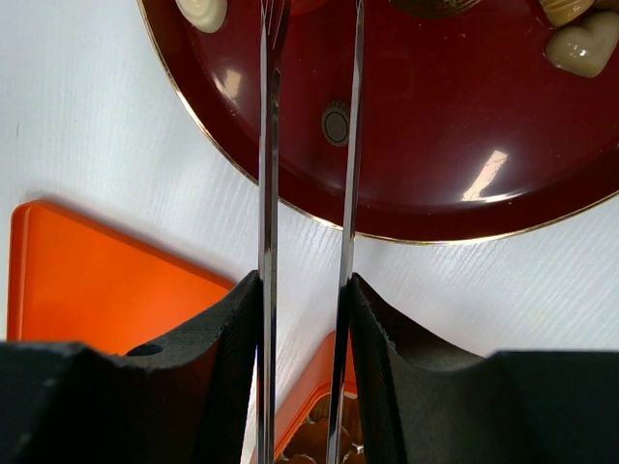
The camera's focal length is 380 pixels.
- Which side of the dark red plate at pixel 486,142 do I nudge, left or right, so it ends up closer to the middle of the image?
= right
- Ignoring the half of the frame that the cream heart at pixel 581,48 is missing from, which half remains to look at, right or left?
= right
